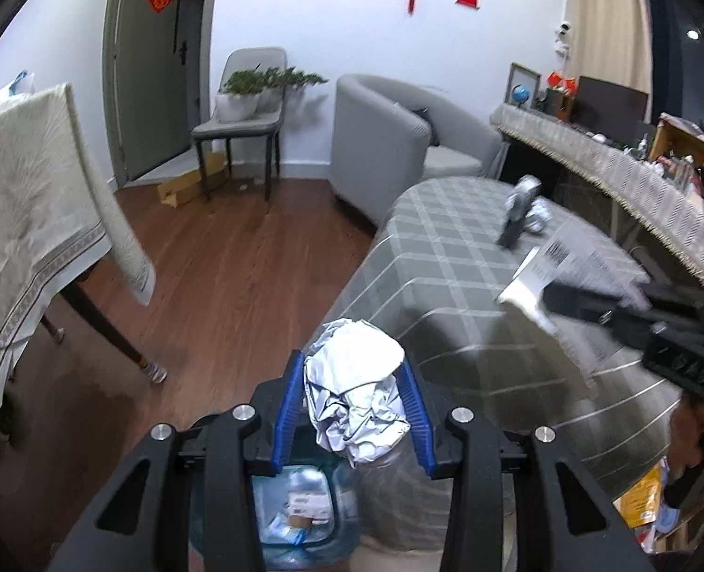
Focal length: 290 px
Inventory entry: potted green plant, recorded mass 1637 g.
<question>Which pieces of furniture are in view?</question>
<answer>A grey armchair, a chair with dark legs, and several cloth-covered tables are in view.</answer>
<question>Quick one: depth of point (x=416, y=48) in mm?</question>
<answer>1160 mm</answer>
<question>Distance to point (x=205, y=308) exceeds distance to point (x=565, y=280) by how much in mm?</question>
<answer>718 mm</answer>
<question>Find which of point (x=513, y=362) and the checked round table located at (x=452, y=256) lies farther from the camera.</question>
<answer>the checked round table located at (x=452, y=256)</answer>
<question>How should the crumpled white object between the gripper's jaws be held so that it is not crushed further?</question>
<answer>With a light, steady grip</answer>
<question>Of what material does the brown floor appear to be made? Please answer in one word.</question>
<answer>Wood</answer>
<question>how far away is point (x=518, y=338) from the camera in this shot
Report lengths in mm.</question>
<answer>183 mm</answer>
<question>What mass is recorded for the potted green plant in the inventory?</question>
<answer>The recorded mass of the potted green plant is 1637 g.</answer>
